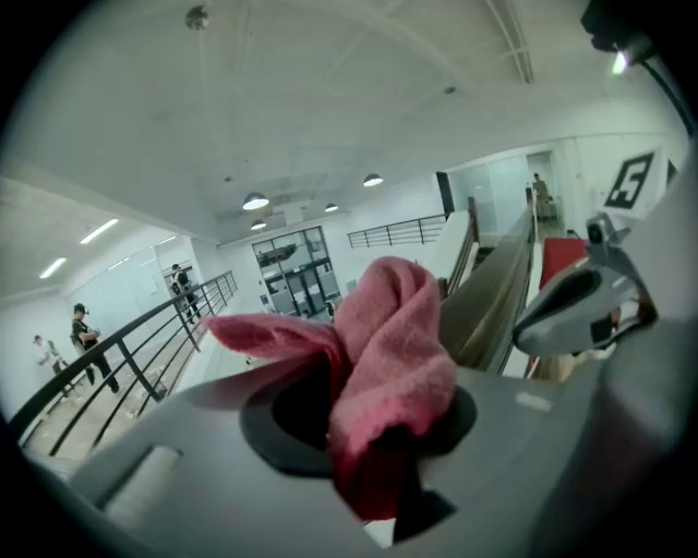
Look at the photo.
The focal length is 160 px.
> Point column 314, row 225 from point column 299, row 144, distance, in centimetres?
453.4 centimetres.
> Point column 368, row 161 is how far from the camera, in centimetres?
513.0 centimetres.
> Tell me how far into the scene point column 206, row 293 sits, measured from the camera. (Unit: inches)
107.7 inches.
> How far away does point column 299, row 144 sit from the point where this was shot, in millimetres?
3374 millimetres.
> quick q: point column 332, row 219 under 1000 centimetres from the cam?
Yes.
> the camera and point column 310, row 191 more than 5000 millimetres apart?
Yes.
